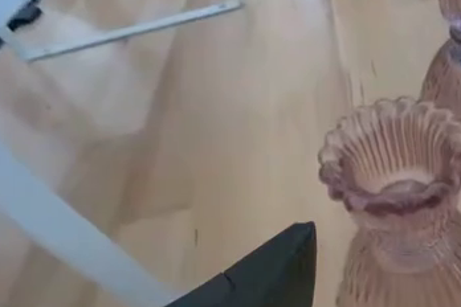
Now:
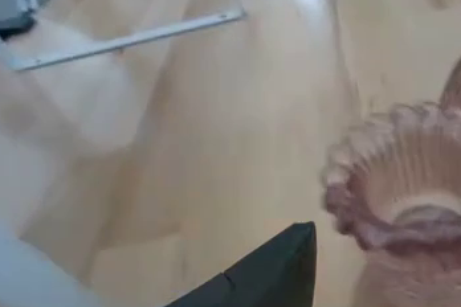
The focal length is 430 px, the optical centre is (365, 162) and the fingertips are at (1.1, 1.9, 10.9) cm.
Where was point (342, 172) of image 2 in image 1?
[335, 152]
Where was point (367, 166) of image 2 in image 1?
[355, 147]
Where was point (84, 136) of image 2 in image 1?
[95, 123]
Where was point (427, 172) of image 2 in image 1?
[404, 153]
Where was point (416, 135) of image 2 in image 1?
[395, 124]
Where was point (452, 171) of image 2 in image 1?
[423, 152]
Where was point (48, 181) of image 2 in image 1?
[64, 164]
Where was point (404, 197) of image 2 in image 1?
[387, 173]
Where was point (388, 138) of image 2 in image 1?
[372, 125]
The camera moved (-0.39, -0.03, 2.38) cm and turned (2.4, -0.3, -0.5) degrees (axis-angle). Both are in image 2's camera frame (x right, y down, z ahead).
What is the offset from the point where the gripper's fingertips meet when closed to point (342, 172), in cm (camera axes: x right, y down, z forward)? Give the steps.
In image 1: (335, 152)
Lens distortion: small
Without the rotation = (335, 152) rotated by (-2.4, 0.3, 0.5) degrees = (337, 170)
Parallax in x = 337 - 342 = -5 px, too small to triangulate
Estimated depth: about 9.3 cm
Right of the camera = (x - centre x) * depth / focal length = (342 - 365) * 9.3 / 430 = -0.5 cm
Down from the camera = (y - centre y) * depth / focal length = (172 - 162) * 9.3 / 430 = 0.2 cm
Offset = (right, down, depth) - fingertips = (-0.5, 0.2, 9.3) - (1.1, 1.9, 10.9) = (-1.6, -1.7, -1.6) cm
If I closed now, would that point be between the fingertips? no
